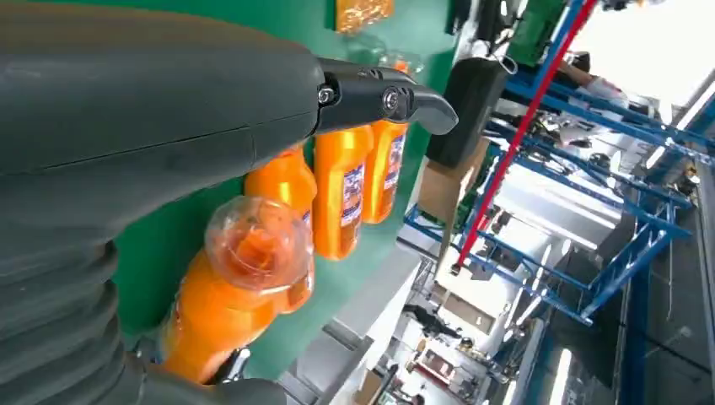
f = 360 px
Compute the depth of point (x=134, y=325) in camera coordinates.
about 0.35 meters
